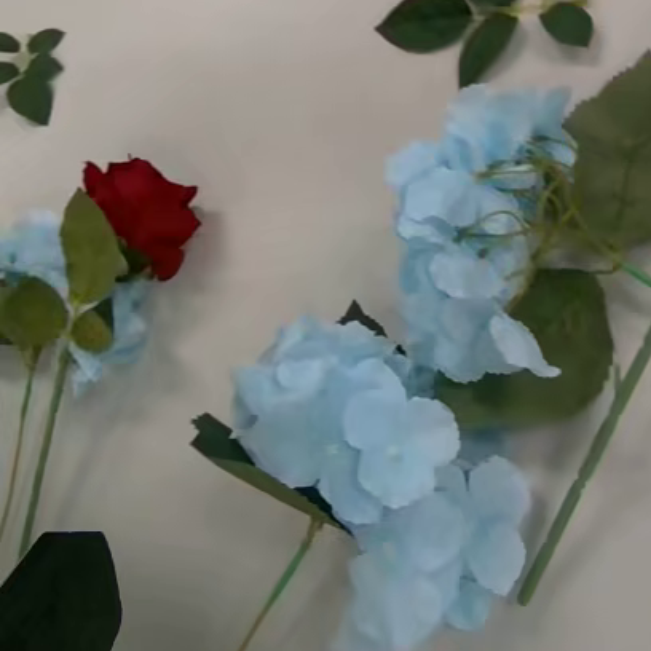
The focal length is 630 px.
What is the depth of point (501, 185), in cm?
30.2
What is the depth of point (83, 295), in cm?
41.4
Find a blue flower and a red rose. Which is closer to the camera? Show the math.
Blue flower: at (347, 415), depth: about 26.5 cm
Red rose: at (152, 216), depth: about 43.2 cm
Compare the depths: 26.5 < 43.2
Closer: blue flower
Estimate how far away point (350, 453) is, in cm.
25.7
